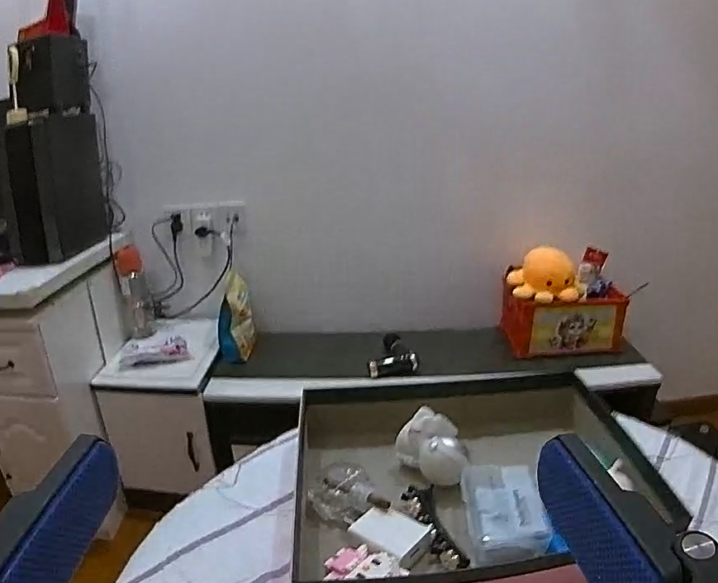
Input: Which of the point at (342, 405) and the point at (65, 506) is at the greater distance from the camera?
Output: point at (342, 405)
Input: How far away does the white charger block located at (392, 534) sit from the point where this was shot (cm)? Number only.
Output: 33.7
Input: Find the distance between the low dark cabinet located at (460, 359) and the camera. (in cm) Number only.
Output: 132.3
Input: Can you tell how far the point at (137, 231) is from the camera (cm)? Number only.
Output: 140.6
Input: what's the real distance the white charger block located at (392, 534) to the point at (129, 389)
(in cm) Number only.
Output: 99.9
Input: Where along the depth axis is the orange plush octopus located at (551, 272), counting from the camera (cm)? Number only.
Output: 125.2
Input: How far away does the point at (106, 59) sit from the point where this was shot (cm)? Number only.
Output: 124.7
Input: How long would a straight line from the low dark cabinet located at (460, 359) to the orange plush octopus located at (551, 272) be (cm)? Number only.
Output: 33.0
